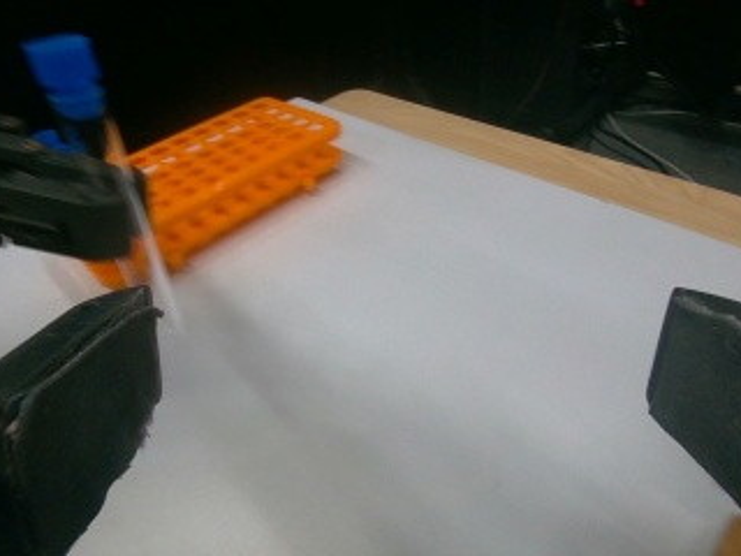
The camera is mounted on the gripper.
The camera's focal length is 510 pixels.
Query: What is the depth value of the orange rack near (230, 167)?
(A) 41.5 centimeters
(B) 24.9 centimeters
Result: (A) 41.5 centimeters
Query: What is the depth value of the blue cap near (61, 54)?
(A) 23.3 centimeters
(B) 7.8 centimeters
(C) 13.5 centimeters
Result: (C) 13.5 centimeters
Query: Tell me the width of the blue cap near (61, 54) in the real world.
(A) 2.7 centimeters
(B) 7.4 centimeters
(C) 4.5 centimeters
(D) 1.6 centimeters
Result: (D) 1.6 centimeters
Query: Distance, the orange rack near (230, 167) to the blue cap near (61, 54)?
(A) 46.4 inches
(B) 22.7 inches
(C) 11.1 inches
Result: (C) 11.1 inches
